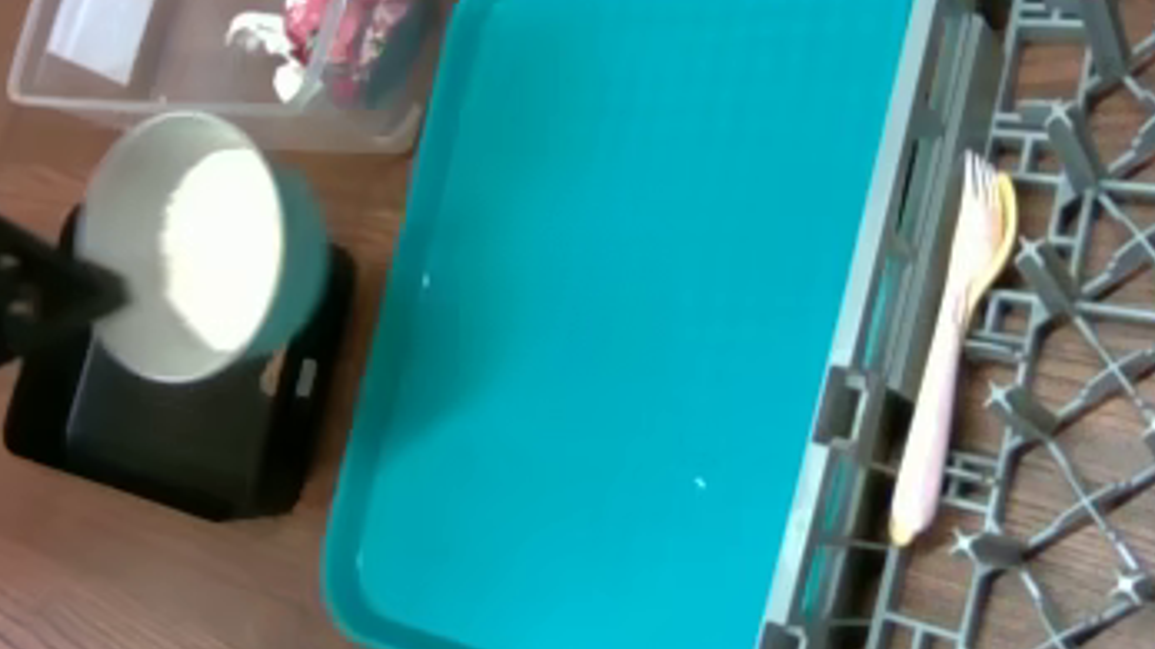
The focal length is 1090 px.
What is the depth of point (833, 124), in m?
0.531
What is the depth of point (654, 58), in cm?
59.6
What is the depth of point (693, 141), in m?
0.570
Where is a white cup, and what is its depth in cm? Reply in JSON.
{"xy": [201, 224], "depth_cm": 52.4}
